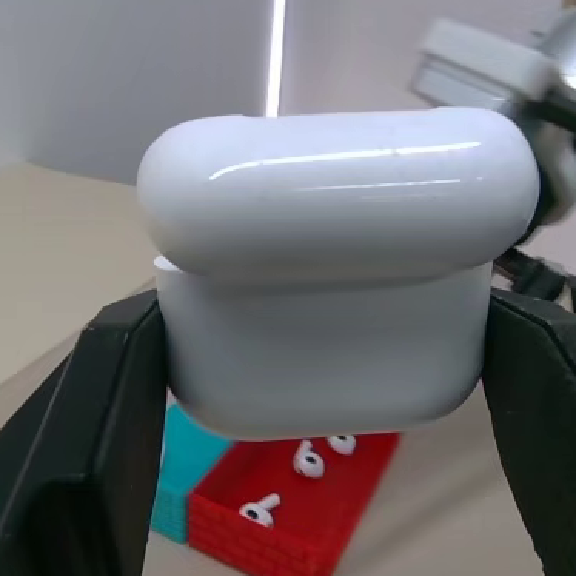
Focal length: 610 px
10 centimetres wide hole, the glossy white pebble-shaped earbud case at pixel (330, 244) pass or not
Write 1 for yes and 0 for no. 1
Who is nearer to the camera, the shallow red tray at pixel (291, 556) or the glossy white pebble-shaped earbud case at pixel (330, 244)? The glossy white pebble-shaped earbud case.
